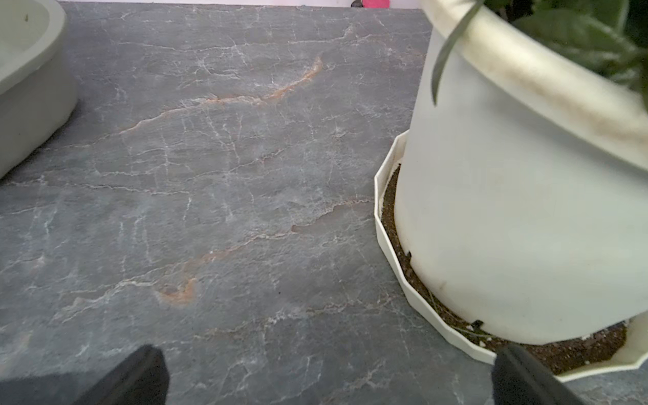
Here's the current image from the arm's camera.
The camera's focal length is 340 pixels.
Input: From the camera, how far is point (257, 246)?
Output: roughly 20 cm
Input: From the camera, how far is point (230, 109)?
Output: roughly 27 cm
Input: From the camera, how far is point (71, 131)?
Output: roughly 25 cm
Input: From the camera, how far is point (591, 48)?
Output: roughly 8 cm
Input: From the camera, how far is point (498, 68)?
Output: roughly 9 cm
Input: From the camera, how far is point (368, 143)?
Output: roughly 26 cm
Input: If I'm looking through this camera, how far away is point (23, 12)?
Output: roughly 24 cm
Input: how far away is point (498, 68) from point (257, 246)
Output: roughly 16 cm
